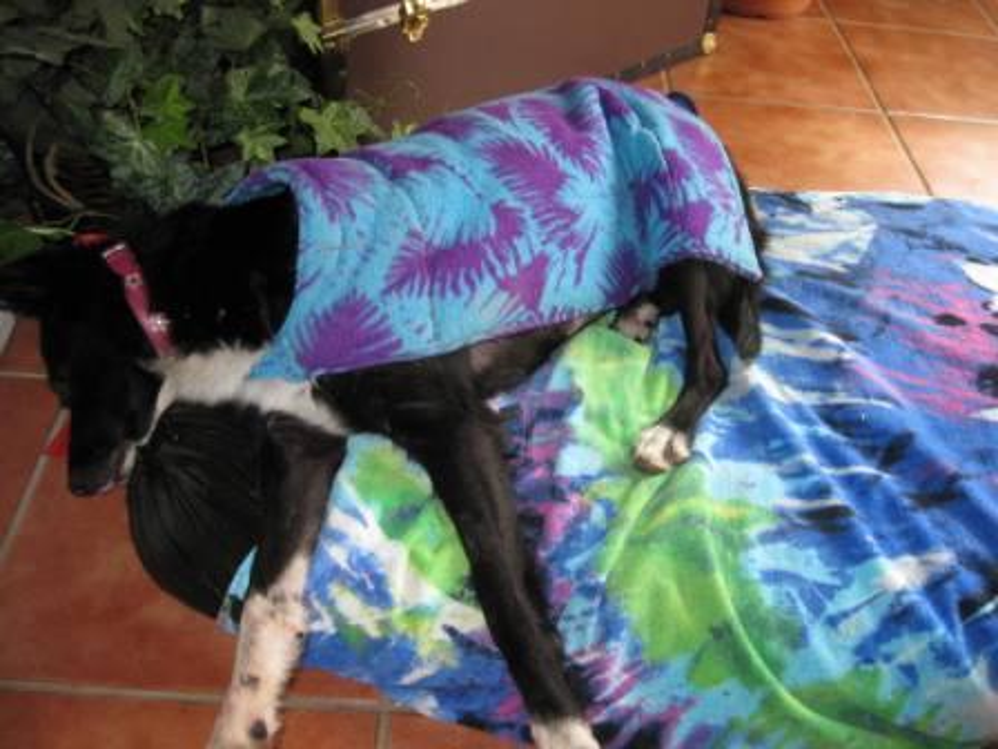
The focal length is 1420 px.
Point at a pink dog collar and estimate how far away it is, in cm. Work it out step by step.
Position in the image: (139, 297)
Edges: (114, 246), (168, 355)
Size in the image = sqrt((168 - 114)^2 + (355 - 246)^2) = 122 px
Real size ≈ 12.0 cm
Depth = focal length * real size / size in the image = 1420 * 12.0 / 122 = 139.7 cm
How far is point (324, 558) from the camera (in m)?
1.478
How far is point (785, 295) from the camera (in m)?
1.749
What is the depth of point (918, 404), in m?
1.608
